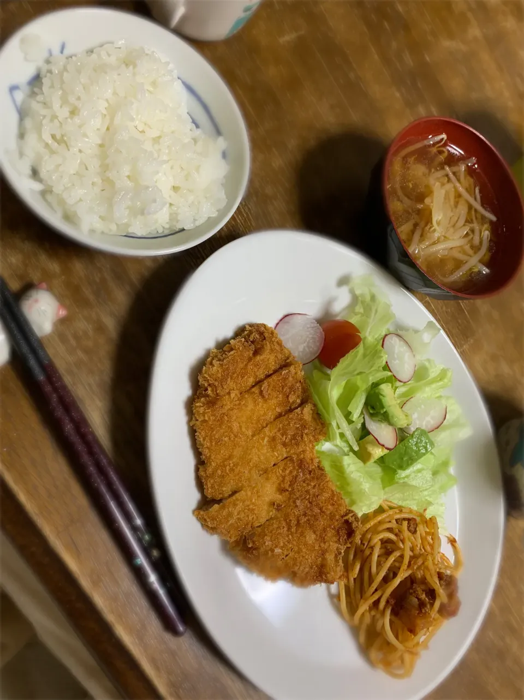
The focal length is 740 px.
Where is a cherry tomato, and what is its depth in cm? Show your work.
Position in the image: (338, 341)
Opposite edges: (325, 366), (349, 321)
Size in the image = √((349 - 325)² + (366 - 321)²) = 51 px
True size ≈ 2.9 cm
Depth = focal length · true size / size in the image = 740 · 2.9 / 51 = 42.1 cm
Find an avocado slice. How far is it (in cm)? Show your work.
Position in the image: (410, 450)
Opposite edges: (387, 465), (429, 437)
Size in the image = √((429 - 387)² + (465 - 437)²) = 50 px
True size ≈ 3.0 cm
Depth = focal length · true size / size in the image = 740 · 3.0 / 50 = 44.4 cm
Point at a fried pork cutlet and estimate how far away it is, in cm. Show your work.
Position in the image: (267, 462)
Opposite edges: (234, 339), (301, 584)
Size in the image = √((301 - 234)² + (584 - 339)²) = 254 px
True size ≈ 13.6 cm
Depth = focal length · true size / size in the image = 740 · 13.6 / 254 = 39.6 cm
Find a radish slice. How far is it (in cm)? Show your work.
Position in the image: (301, 336)
Opposite edges: (285, 316), (316, 357)
Size in the image = √((316 - 285)² + (357 - 316)²) = 51 px
True size ≈ 2.9 cm
Depth = focal length · true size / size in the image = 740 · 2.9 / 51 = 42.1 cm
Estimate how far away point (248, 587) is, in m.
0.39
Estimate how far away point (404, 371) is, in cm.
44.2
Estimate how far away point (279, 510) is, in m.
0.40
